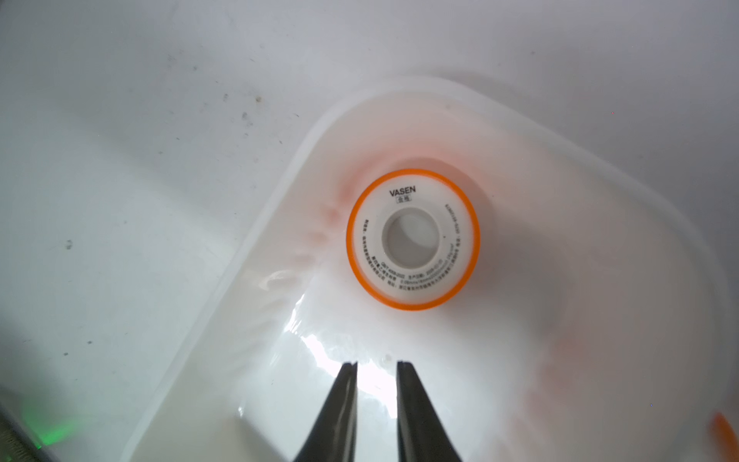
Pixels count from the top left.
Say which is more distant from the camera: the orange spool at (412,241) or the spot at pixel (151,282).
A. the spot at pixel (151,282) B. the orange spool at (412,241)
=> A
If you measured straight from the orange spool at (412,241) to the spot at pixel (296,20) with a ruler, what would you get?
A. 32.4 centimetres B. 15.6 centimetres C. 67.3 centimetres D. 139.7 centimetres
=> B
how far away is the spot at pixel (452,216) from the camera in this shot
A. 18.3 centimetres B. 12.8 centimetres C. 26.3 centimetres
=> B
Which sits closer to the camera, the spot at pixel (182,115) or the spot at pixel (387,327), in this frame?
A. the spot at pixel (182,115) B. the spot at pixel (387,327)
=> B
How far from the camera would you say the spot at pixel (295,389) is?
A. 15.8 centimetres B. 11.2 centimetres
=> A
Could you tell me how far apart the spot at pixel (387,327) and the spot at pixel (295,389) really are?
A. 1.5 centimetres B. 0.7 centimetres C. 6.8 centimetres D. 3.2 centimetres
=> C
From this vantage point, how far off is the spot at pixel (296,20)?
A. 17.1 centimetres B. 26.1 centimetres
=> A
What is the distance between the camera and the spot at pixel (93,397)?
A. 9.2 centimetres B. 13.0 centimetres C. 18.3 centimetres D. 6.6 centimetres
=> C
